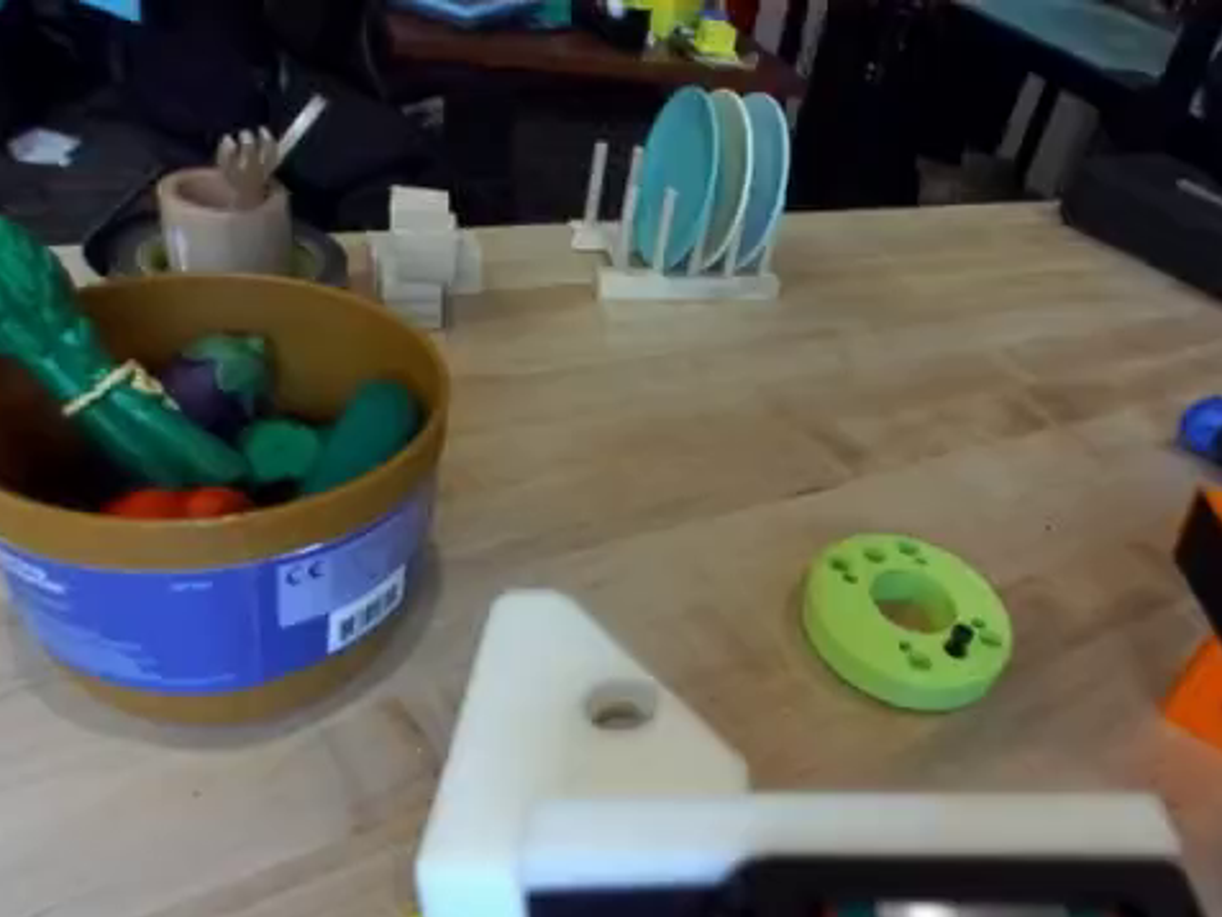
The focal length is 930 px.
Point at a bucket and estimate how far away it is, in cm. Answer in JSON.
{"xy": [211, 618], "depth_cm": 26.0}
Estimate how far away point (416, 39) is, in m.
1.331
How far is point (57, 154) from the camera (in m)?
2.462
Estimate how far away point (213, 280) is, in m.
0.337
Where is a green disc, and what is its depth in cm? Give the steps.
Position in the image: (905, 623)
Edges: (808, 572), (1002, 670)
Apparent size = √((1002 - 808)² + (670 - 572)²) = 217 px
Real size ≈ 8.8 cm
Distance = focal length × real size / apparent size = 930 × 8.8 / 217 = 37.7 cm
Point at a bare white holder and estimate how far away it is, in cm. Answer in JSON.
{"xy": [628, 280], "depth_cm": 59.2}
